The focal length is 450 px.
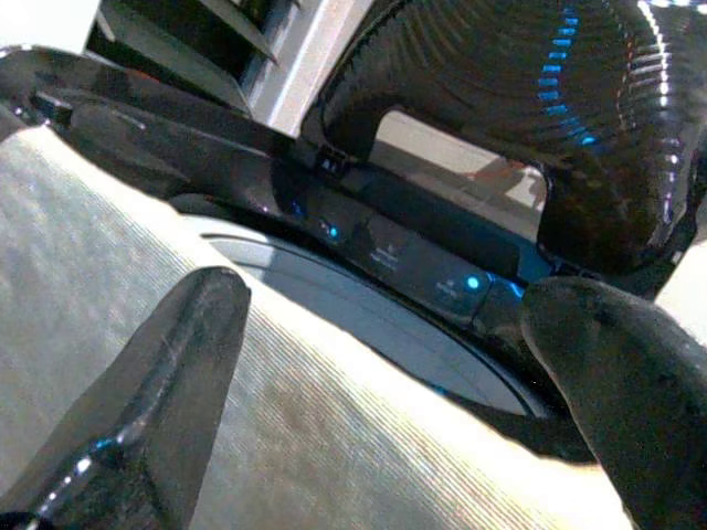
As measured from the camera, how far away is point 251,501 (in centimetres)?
15.4

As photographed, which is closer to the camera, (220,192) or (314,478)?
(314,478)

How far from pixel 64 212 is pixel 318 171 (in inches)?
19.04

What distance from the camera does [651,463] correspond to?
0.225 feet

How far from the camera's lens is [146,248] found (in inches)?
7.14

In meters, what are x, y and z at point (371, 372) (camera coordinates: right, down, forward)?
(0.007, 0.038, 0.150)

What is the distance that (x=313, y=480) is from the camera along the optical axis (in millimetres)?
147

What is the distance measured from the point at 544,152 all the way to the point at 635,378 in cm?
45.6

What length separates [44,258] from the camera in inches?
7.87

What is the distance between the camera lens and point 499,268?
55.7 centimetres

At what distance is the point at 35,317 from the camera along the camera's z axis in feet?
0.650

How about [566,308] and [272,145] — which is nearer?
[566,308]

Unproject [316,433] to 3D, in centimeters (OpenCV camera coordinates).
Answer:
(-1.1, 5.8, 14.8)

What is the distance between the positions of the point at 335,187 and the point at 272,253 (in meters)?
0.134

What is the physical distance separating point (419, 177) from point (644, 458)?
556 millimetres

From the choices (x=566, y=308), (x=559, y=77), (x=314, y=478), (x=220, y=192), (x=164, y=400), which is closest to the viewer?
(x=164, y=400)

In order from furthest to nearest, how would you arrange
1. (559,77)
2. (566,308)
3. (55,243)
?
(559,77), (55,243), (566,308)

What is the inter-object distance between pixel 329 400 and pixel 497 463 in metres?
0.055

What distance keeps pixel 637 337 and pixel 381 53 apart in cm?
54.4

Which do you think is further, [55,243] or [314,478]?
[55,243]

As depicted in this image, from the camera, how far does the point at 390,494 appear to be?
0.451 ft

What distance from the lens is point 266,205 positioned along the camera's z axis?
632mm

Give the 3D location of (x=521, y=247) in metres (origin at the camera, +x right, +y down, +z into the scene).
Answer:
(0.209, -0.013, 0.541)
